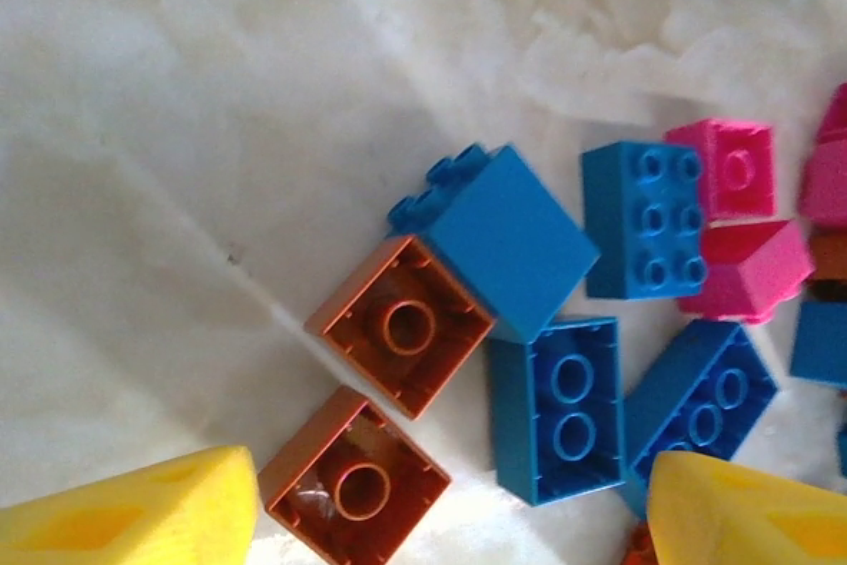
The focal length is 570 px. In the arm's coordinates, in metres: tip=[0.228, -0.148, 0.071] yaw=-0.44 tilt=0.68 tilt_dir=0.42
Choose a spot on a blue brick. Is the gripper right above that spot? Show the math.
Blue brick: pixel (558, 412)
Going straight down, the gripper lands at: (373, 428)
Gap right in the picture ~ 0.054 m
Gap up in the picture ~ -0.002 m
Picture right, in the arm's axes = (cos(yaw), sin(yaw)) = (cos(-0.44), sin(-0.44)) = (0.905, -0.426)
Picture up, in the arm's axes = (-sin(yaw), cos(yaw)) = (0.426, 0.905)
Move = gap right * picture right + gap up * picture up = 0.054 * (0.905, -0.426) + (-0.002) * (0.426, 0.905) = (0.048, -0.025) m
Goal = tip + move = (0.228, -0.148) + (0.048, -0.025) = (0.276, -0.173) m
Distance to move = sqrt(0.048**2 + (-0.025)**2) = 0.054 m
Lined up (within 0.02 m)? 0.054 >= 0.02, so no
